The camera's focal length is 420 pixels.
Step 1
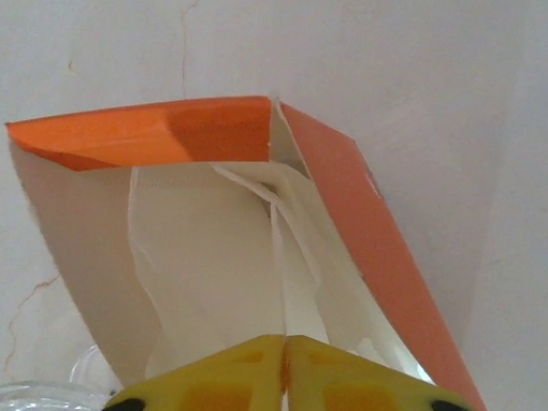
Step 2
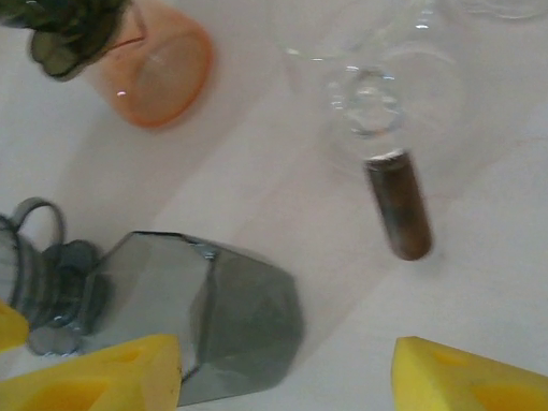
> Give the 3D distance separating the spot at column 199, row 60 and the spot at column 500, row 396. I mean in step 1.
Roughly 20.9 cm.
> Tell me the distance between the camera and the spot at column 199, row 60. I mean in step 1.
Maybe 20.8 cm.
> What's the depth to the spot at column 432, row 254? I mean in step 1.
That's 19.0 cm.
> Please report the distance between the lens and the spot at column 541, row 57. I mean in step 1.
About 18.7 cm.
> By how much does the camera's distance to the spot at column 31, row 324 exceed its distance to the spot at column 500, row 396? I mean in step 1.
My estimate is 3.0 cm.
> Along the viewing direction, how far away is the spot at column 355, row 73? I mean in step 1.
Maybe 19.8 cm.
